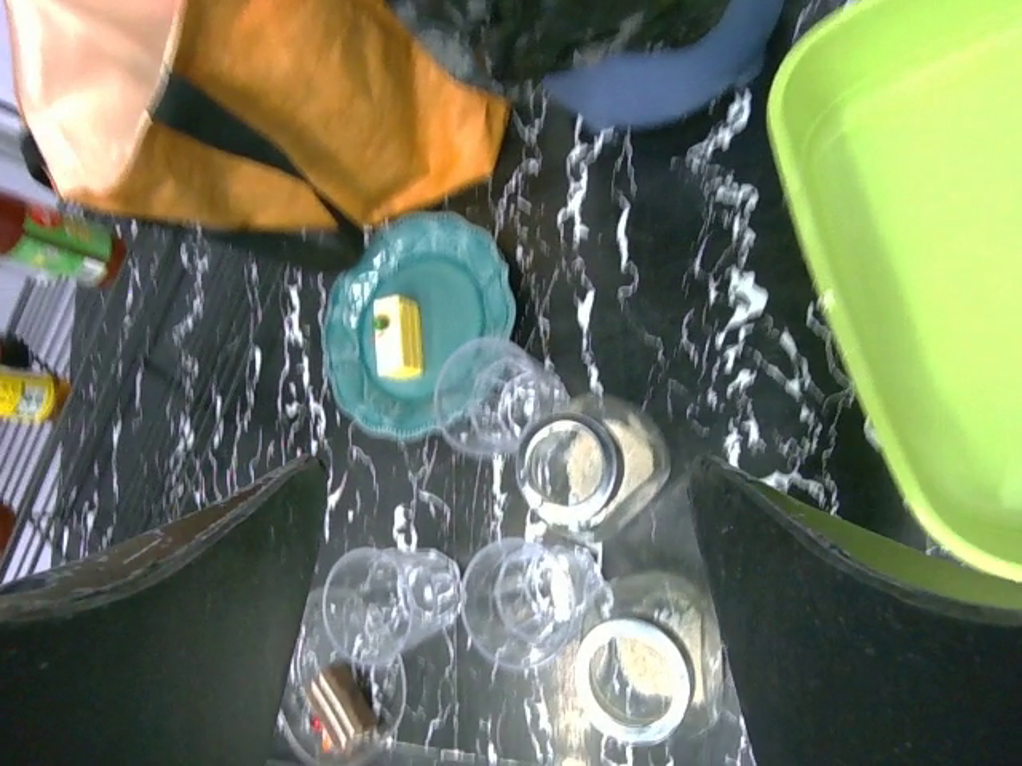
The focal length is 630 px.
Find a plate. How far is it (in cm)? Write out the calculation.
Position in the image: (435, 259)
Endpoints: (342, 409), (484, 230)
Span in the image = √((484 - 342)² + (409 - 230)²) = 228 px
Real span ≈ 20.8 cm
Distance from the camera = focal length · real span / span in the image = 630 · 20.8 / 228 = 57.5 cm
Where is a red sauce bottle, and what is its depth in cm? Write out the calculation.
Position in the image: (72, 248)
Endpoints: (46, 272), (65, 217)
Span in the image = √((65 - 46)² + (272 - 217)²) = 58 px
Real span ≈ 4.8 cm
Distance from the camera = focal length · real span / span in the image = 630 · 4.8 / 58 = 52.1 cm
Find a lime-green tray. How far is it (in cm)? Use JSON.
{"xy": [896, 102], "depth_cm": 43.2}
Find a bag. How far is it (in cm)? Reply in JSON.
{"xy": [272, 115], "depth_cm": 44.5}
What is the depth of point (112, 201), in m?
0.426
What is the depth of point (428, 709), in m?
0.525
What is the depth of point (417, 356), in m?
0.555
